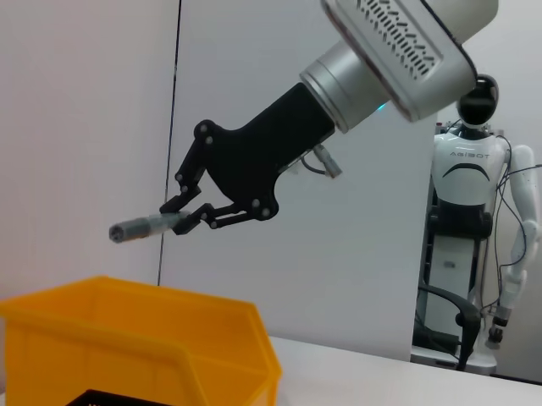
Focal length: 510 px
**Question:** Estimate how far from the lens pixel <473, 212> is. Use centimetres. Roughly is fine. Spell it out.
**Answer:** two hundred twenty-four centimetres

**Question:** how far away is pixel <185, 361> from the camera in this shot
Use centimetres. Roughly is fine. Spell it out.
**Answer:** thirty-seven centimetres

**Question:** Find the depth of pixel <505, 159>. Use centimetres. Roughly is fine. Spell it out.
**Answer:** two hundred nineteen centimetres

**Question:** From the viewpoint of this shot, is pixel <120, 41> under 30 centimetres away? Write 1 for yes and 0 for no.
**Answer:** 0

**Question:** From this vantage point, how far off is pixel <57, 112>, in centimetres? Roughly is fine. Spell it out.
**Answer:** fifty-eight centimetres

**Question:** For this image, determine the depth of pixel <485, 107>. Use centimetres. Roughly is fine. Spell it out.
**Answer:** two hundred seven centimetres

